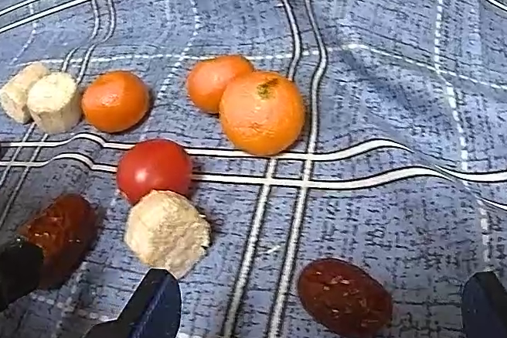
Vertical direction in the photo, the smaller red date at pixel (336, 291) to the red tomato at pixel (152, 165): up.
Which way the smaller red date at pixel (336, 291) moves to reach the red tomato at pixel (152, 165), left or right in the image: left.
